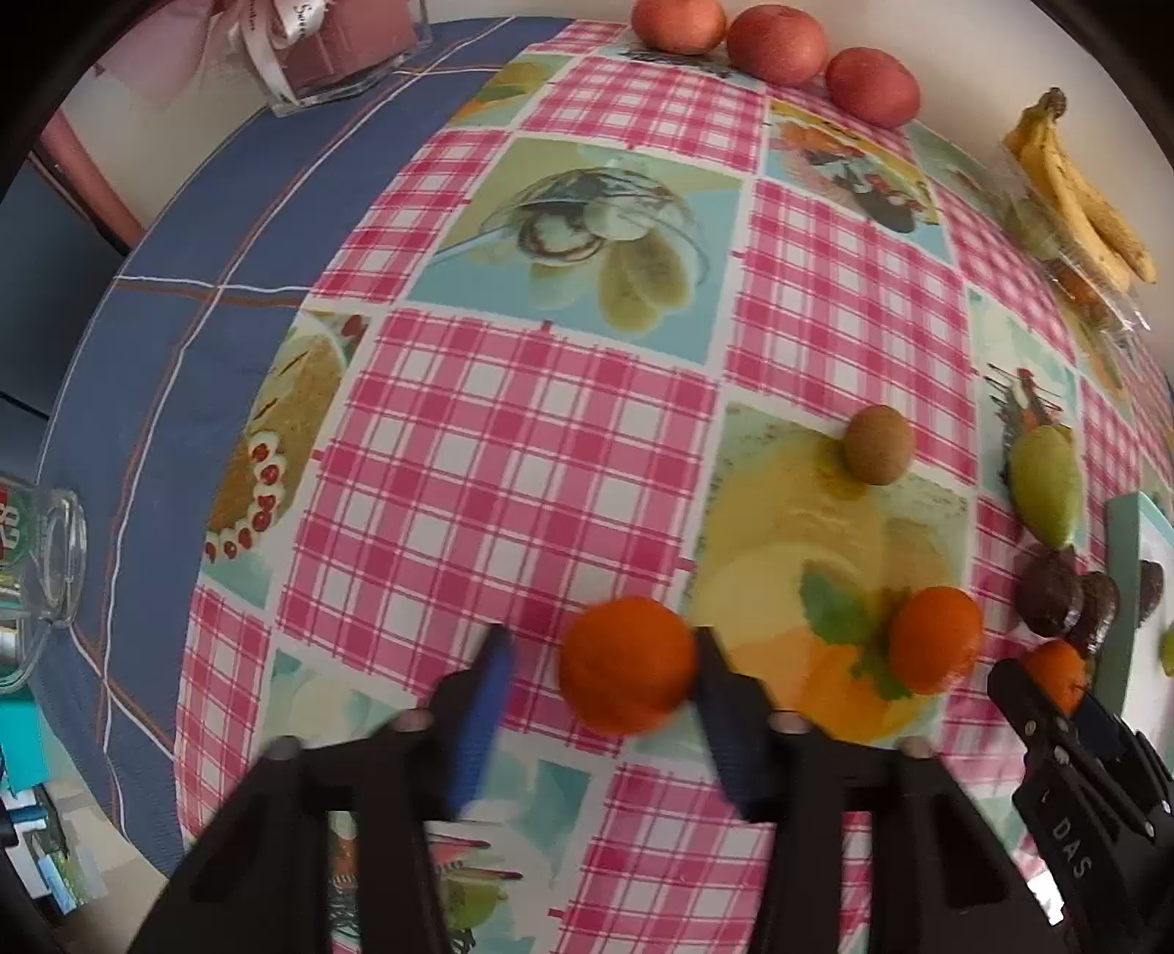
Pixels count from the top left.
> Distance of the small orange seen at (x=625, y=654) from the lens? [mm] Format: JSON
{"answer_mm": 101}
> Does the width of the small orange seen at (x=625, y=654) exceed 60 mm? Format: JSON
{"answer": false}
